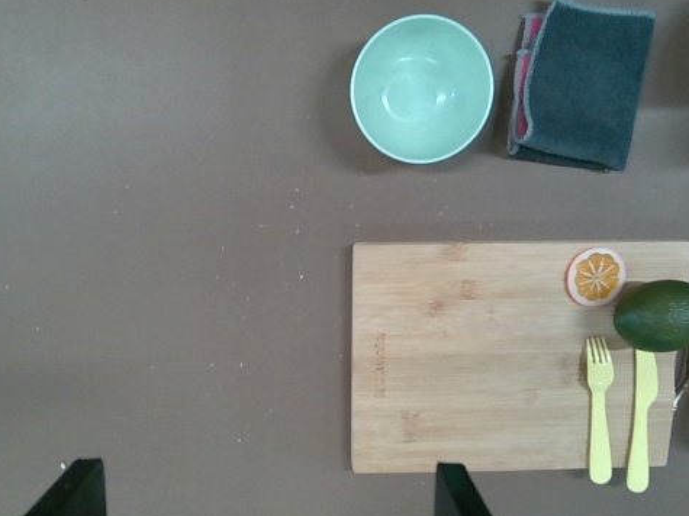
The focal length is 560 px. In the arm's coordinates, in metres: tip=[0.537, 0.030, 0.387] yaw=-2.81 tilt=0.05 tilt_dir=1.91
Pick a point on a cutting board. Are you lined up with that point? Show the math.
Cutting board: at (469, 331)
Where the gripper would land: (297, 267)
Offset right in the picture: about 0.167 m
Offset up in the picture: about -0.063 m
Picture right, in the arm's axes = (cos(yaw), sin(yaw)) = (cos(-2.81), sin(-2.81)) = (-0.946, -0.326)
Picture up, in the arm's axes = (-sin(yaw), cos(yaw)) = (0.326, -0.946)
Move = offset right * picture right + offset up * picture up = 0.167 * (-0.946, -0.326) + (-0.063) * (0.326, -0.946) = (-0.179, 0.005) m
Target = tip + move = (0.537, 0.030) + (-0.179, 0.005) = (0.358, 0.035) m
Length of the move = sqrt((-0.179)^2 + 0.005^2) = 0.179 m
Lined up (within 0.02 m)? 0.179 >= 0.02, so no
